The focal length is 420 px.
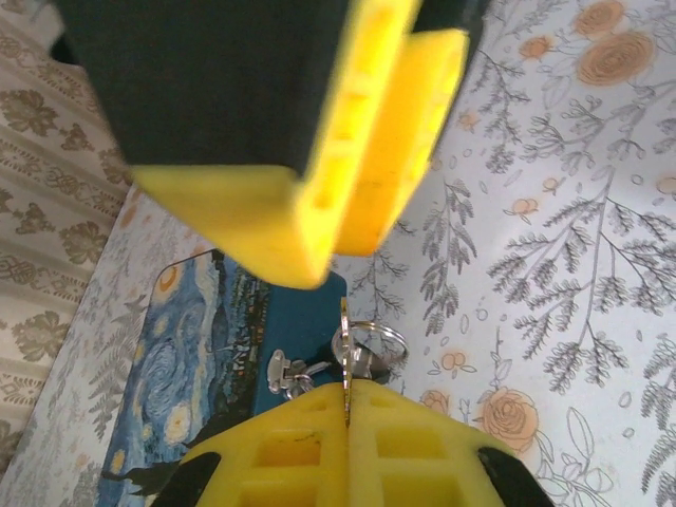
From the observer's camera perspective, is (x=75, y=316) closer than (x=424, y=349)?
No

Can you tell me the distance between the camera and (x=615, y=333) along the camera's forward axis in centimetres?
19.0

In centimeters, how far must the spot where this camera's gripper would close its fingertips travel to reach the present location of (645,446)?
15.1

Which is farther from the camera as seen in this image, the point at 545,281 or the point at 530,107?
the point at 530,107

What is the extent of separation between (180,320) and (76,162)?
19.70 inches

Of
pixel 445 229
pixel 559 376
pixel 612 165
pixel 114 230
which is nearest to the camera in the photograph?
pixel 559 376

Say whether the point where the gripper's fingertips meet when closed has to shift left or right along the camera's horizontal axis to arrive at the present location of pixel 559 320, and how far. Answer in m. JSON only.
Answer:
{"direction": "right", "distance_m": 0.110}

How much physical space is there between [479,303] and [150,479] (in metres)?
0.208

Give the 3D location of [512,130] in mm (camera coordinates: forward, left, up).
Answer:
(273, -117, 81)

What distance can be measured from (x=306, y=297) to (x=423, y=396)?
8.8 centimetres

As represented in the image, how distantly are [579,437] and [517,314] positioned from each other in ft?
0.209

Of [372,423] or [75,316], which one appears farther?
[75,316]

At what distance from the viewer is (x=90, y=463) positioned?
40.0 cm

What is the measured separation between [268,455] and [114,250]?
2.003 ft

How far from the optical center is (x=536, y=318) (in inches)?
8.42

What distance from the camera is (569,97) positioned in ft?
0.843

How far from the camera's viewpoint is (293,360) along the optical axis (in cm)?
22.9

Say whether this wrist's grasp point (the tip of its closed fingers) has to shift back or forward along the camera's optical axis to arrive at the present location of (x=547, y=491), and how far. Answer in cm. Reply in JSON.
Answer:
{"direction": "forward", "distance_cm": 8.7}

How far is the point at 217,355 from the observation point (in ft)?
0.774

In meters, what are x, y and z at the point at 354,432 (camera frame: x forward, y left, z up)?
(0.068, -0.003, -0.030)

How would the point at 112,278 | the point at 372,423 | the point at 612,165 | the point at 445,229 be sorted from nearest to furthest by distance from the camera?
the point at 372,423
the point at 612,165
the point at 445,229
the point at 112,278

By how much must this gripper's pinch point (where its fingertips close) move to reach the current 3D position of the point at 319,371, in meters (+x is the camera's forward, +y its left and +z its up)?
(0.148, 0.011, -0.034)

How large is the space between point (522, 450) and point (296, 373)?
11.7 cm

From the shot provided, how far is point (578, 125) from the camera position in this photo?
246 mm

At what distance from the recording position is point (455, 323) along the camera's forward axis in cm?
23.9

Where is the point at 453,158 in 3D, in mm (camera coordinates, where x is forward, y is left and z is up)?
(292, -83, 67)

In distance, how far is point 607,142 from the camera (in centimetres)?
23.1
